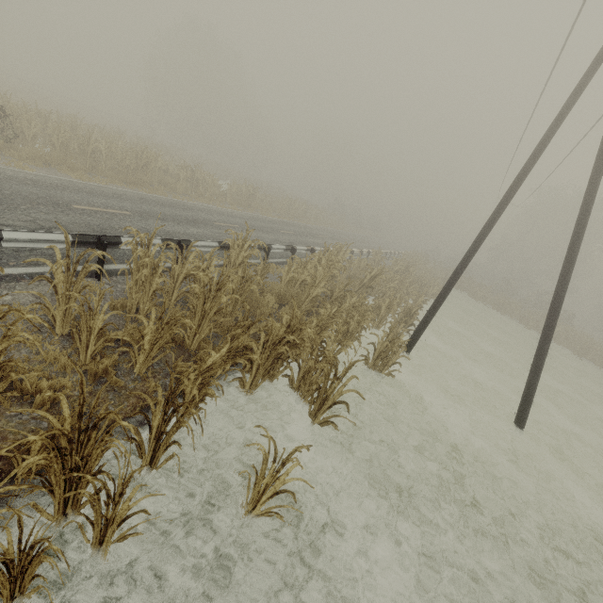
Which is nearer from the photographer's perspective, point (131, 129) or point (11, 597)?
point (11, 597)

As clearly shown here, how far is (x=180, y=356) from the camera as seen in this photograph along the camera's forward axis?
17.9 feet

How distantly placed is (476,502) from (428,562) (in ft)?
7.23

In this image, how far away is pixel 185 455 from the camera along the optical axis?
172 inches

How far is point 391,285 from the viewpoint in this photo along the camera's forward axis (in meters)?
15.6

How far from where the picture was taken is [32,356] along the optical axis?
4219 mm

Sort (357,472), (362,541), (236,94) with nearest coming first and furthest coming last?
(362,541) → (357,472) → (236,94)

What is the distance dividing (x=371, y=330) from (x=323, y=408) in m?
6.83

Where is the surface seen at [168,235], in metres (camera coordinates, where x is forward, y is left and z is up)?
(10.19, 4.50, 2.24)

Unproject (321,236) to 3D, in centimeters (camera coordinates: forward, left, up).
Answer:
(2447, -164, 524)

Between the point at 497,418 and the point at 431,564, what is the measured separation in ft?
23.2

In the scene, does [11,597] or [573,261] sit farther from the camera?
[573,261]

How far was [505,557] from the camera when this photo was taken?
202 inches

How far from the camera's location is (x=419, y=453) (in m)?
6.63

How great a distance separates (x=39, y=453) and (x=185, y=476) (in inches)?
72.9

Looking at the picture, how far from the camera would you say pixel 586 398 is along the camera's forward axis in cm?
1700

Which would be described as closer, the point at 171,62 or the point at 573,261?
the point at 573,261

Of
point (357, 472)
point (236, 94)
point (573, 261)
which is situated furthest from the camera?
point (236, 94)

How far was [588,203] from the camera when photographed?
25.4 ft

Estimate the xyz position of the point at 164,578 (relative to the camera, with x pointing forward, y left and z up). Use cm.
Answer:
(313, 142, -288)

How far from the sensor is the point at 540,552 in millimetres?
5543
